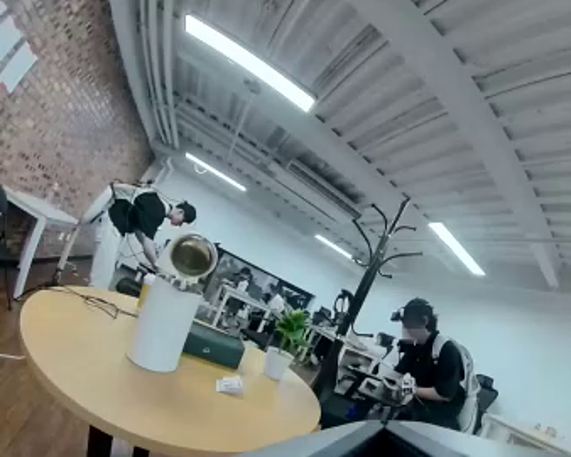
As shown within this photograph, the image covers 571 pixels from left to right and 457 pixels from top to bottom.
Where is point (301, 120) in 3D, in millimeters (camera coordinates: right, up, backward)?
(133, 1208, -2924)

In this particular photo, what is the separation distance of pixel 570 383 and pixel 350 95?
4115 mm

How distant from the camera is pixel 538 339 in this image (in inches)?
76.69

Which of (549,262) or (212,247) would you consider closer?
(212,247)

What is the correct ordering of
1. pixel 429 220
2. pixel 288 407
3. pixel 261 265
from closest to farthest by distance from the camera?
1. pixel 288 407
2. pixel 429 220
3. pixel 261 265

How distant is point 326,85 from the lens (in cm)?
249.6

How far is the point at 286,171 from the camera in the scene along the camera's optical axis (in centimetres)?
388.2

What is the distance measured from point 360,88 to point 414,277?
11.427 feet

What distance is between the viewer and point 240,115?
3811 millimetres

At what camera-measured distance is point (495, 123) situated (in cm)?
155.1

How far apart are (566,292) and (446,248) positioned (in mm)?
1909

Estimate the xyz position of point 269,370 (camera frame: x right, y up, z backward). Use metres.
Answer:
(-0.086, -0.515, -0.877)

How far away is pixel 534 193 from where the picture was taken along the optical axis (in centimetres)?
174.2

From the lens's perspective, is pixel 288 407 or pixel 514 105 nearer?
pixel 288 407

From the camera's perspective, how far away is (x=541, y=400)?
149.4cm

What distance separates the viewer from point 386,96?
7.168 ft

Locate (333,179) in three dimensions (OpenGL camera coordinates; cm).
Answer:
(71.4, 77.4, -401.6)

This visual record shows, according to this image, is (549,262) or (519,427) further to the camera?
(549,262)

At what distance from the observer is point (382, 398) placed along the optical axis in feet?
3.559

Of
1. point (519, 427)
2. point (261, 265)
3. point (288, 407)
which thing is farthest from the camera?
point (261, 265)

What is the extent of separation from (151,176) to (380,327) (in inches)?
209.06

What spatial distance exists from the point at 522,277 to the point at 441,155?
7.591 ft

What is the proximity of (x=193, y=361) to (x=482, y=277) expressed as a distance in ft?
13.593
